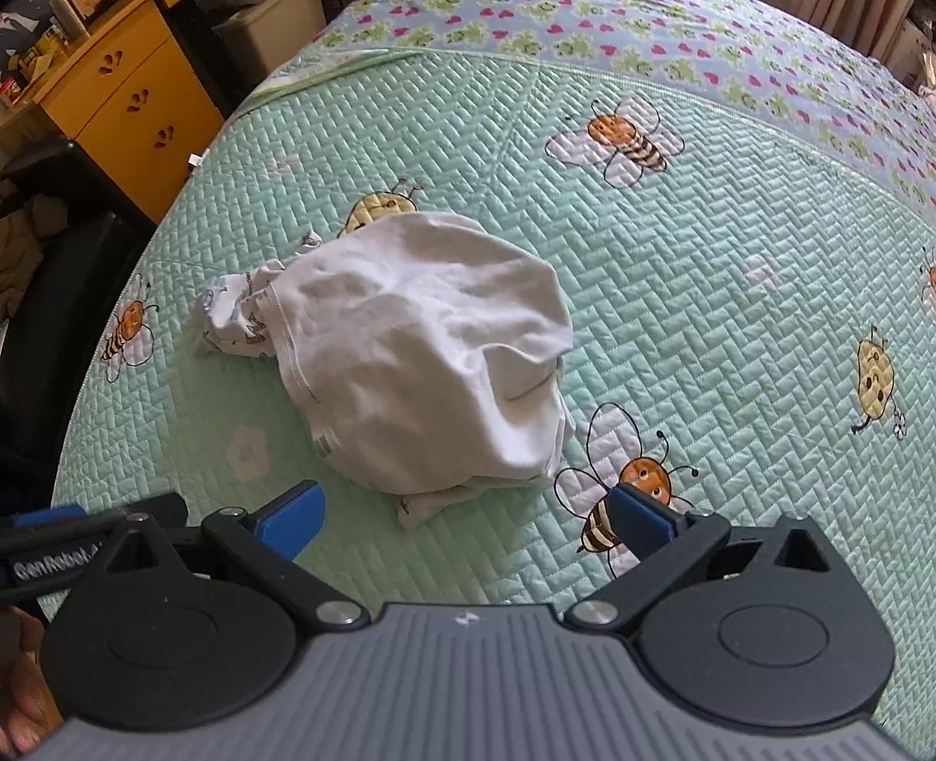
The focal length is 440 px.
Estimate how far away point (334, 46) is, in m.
0.548
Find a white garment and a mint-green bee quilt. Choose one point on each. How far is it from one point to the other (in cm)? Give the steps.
White garment: at (420, 336), depth ≈ 29.1 cm
Mint-green bee quilt: at (736, 249), depth ≈ 37.7 cm
Offset in the image plane ≈ 32.5 cm
Depth offset = 37.7 - 29.1 = 8.6 cm
Distance = √(offset in the image plane² + depth offset²) = √(32.5² + 8.6²) = 33.6 cm
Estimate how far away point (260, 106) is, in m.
0.498
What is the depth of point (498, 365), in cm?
31.2
